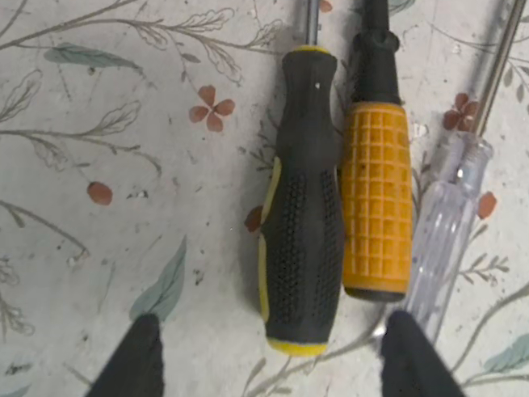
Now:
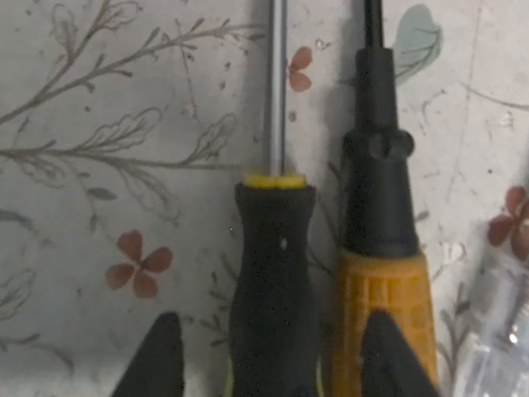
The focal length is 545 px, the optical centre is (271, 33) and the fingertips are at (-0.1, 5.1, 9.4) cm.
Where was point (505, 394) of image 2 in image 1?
[454, 214]
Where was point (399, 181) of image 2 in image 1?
[389, 61]
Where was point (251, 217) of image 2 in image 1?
[294, 72]
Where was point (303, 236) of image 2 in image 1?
[328, 85]
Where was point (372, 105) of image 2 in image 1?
[374, 14]
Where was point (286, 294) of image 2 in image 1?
[317, 114]
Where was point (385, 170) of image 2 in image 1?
[380, 52]
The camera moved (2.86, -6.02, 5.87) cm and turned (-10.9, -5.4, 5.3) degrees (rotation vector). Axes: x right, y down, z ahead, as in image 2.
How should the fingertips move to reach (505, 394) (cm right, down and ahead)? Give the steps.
Same point in image 1: (454, 214)
Lens distortion: small
With the camera's turn undone = (454, 214) rotated by (10.9, 5.4, -5.3) degrees = (516, 89)
Parallax in y = 89 − 394 = -305 px
Pixels from centre = 89 − 33 = 56 px
Depth = (focal length × move down − pixels from centre × move ahead) / parallax = (545 × (-6.02) − 56 × 5.87) / (-305) = (-3280.9 − 328.72) / (-305) = -3609.62 / (-305) = 11.8 cm
Right of the camera ≈ 5.1 cm
Down from the camera ≈ 7.3 cm
From the fingertips = (right, down, depth) − fingertips = (5.1, 7.3, 11.8) − (-0.1, 5.1, 9.4) = (5.2, 2.2, 2.4) cm
Between the fingers? no
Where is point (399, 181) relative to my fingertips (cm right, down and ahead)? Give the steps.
Same point in image 1: (389, 61)
Lens distortion: small
With the camera's turn undone = (389, 61) rotated by (10.9, 5.4, -5.3) degrees = (443, -58)
Parallax in y = -58 − 181 = -239 px
Pixels from centre = -58 − 33 = -91 px
Depth = (focal length × move down − pixels from centre × move ahead) / parallax = (545 × (-6.02) − (-91) × 5.87) / (-239) = (-3280.9 − (-534.17)) / (-239) = -2746.73 / (-239) = 11.5 cm
Right of the camera ≈ 2.7 cm
Down from the camera ≈ 2.9 cm
From the fingertips = (right, down, depth) − fingertips = (2.7, 2.9, 11.5) − (-0.1, 5.1, 9.4) = (2.8, -2.2, 2.1) cm
Between the fingers? no
